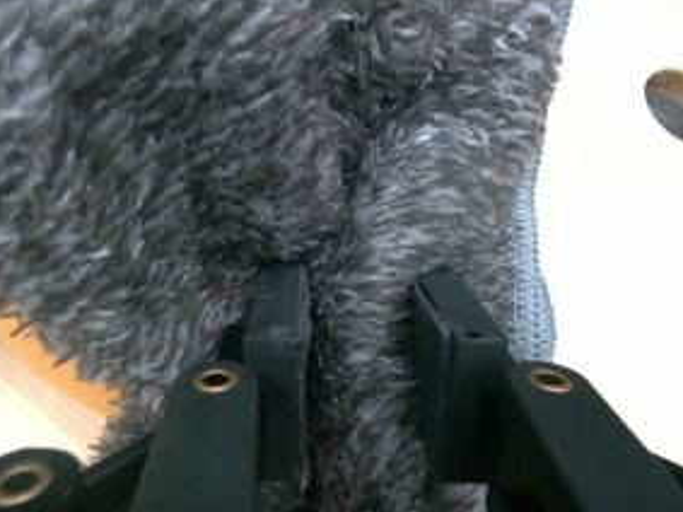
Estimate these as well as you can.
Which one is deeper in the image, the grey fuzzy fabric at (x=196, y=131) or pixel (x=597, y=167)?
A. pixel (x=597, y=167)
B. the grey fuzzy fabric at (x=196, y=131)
A. pixel (x=597, y=167)

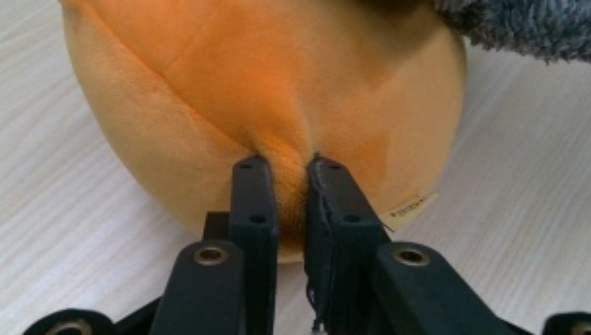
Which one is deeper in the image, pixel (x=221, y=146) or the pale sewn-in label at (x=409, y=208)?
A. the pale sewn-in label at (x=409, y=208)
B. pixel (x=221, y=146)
A. the pale sewn-in label at (x=409, y=208)

